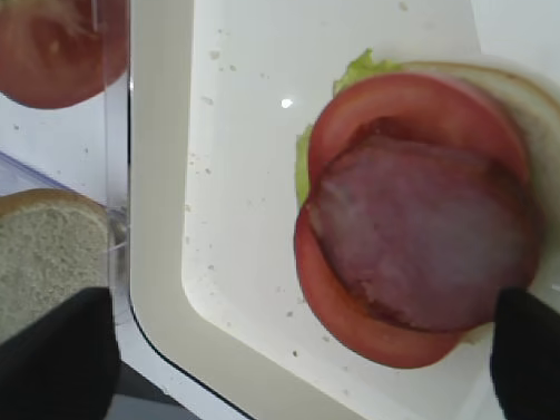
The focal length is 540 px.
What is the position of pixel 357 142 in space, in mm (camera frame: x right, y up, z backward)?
(22, 20, -154)

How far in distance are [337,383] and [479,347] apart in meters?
0.07

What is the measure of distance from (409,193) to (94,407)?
87mm

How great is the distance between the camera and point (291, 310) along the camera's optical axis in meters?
0.23

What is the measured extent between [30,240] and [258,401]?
123 millimetres

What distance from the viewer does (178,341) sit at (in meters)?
0.26

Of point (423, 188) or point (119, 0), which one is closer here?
point (423, 188)

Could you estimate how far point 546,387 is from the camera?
96 millimetres

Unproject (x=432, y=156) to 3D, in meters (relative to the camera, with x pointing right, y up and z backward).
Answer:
(0.039, 0.014, -0.138)

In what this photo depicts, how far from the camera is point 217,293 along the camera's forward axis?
0.856ft

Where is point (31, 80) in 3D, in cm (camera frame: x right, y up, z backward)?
(-9.5, 5.0, -21.2)

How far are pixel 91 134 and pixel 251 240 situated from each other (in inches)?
4.33

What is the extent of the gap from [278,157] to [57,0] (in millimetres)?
101

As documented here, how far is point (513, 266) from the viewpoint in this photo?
5.23 inches

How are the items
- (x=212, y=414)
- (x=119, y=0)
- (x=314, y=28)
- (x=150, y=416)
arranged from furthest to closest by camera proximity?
1. (x=150, y=416)
2. (x=212, y=414)
3. (x=119, y=0)
4. (x=314, y=28)

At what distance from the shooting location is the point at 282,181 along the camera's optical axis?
0.705 feet

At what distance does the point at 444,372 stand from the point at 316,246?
69 millimetres

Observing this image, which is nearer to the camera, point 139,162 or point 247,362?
point 139,162

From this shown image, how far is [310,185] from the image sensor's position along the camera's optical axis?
0.17 meters

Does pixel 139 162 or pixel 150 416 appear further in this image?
pixel 150 416

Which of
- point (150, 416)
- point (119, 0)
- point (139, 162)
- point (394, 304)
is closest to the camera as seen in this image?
point (394, 304)

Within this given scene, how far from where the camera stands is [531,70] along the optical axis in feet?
0.48

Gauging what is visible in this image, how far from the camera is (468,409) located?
197 mm
